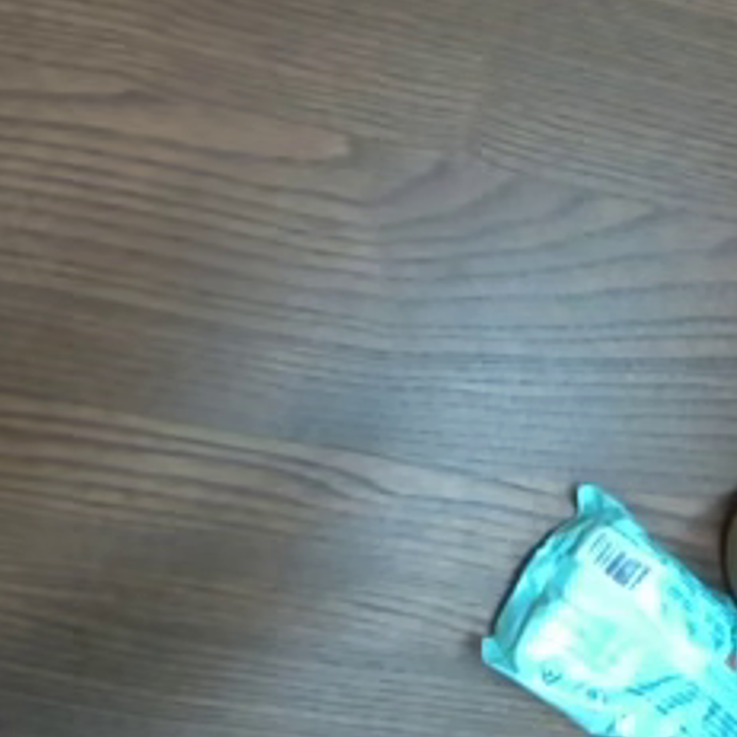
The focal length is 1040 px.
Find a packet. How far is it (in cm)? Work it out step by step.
Position in the image: (620, 639)
Edges: (606, 735), (712, 590)
Apparent span = √((712 − 606)² + (735 − 590)²) = 180 px
Physical span ≈ 6.8 cm
Depth = focal length × physical span ÷ apparent span = 1040 × 6.8 ÷ 180 = 39.3 cm
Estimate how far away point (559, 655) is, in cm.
38.7
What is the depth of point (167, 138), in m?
0.398
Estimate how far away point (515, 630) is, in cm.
39.1
